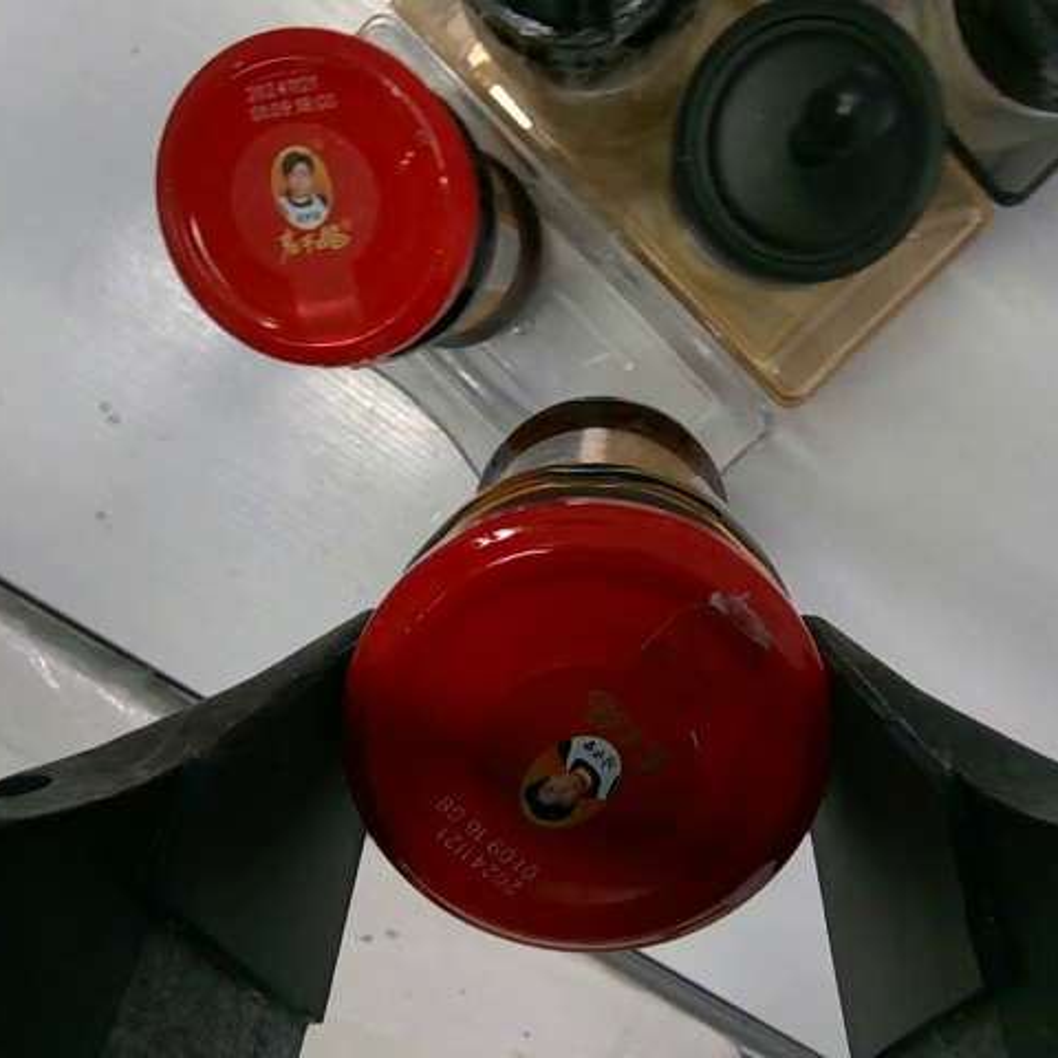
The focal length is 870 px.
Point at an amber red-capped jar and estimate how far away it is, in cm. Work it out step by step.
Position in the image: (589, 726)
Opposite edges: (419, 558), (795, 846)
Size in pixels = √((795 - 419)² + (846 - 558)²) = 474 px
Physical size ≈ 6.3 cm
Depth = focal length · physical size / size in pixels = 870 · 6.3 / 474 = 11.6 cm
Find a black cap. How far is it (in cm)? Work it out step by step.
Position in the image: (810, 131)
Opposite edges: (675, 142), (942, 142)
Size in pixels = 942 - 675 = 267 px
Physical size ≈ 5.8 cm
Depth = focal length · physical size / size in pixels = 870 · 5.8 / 267 = 18.9 cm
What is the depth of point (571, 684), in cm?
11.1
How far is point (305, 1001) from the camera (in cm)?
10.9
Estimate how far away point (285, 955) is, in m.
0.10
